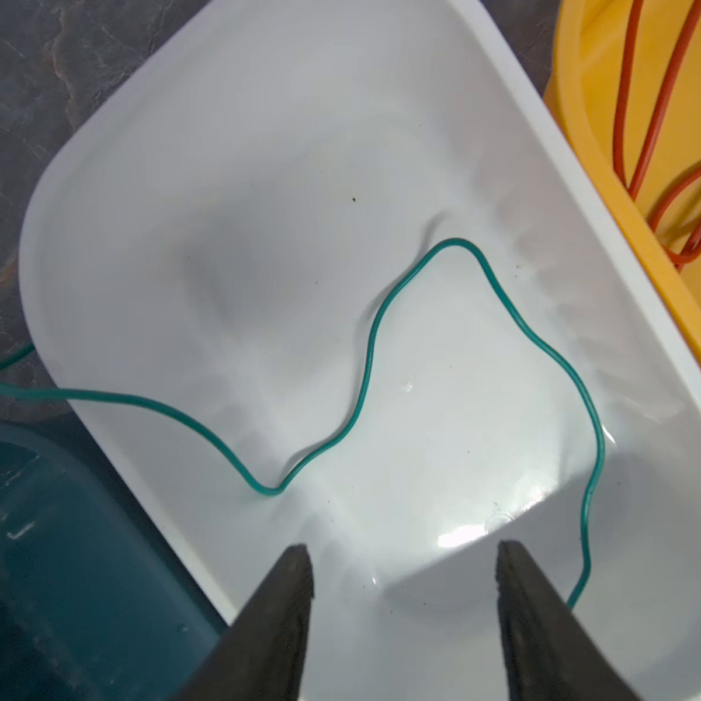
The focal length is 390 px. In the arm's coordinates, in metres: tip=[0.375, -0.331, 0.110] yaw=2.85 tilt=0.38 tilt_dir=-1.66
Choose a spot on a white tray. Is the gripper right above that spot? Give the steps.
White tray: pixel (527, 121)
Spot straight below the gripper: (407, 441)
Offset right in the image ≈ 0.034 m
Offset up in the image ≈ 0.104 m
Image right, in the arm's axes = (cos(yaw), sin(yaw)) = (cos(2.85), sin(2.85)) = (-0.958, 0.287)
Image up, in the arm's axes = (-sin(yaw), cos(yaw)) = (-0.287, -0.958)
Move = offset right * image right + offset up * image up = 0.034 * (-0.958, 0.287) + 0.104 * (-0.287, -0.958) = (-0.062, -0.090) m
Goal = tip + move = (0.375, -0.331) + (-0.062, -0.090) = (0.313, -0.421) m
Length of the move = sqrt((-0.062)^2 + (-0.090)^2) = 0.109 m
Lined up (within 0.02 m)? 0.109 >= 0.02, so no
